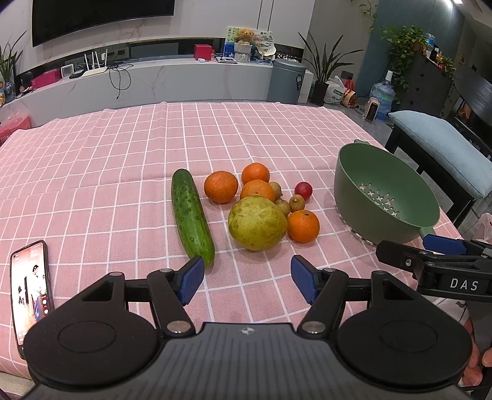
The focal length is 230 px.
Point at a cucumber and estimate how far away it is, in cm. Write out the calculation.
Position in the image: (191, 216)
Endpoints: (176, 224), (205, 215)
Apparent size = √((205 - 176)² + (224 - 215)²) = 30 px
Actual size ≈ 3.3 cm
Depth = focal length · actual size / apparent size = 230 · 3.3 / 30 = 25.3 cm
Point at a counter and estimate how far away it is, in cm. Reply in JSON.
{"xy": [91, 184], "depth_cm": 29.3}
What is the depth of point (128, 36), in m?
1.200
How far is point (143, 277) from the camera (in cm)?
21.3
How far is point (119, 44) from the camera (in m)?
1.216
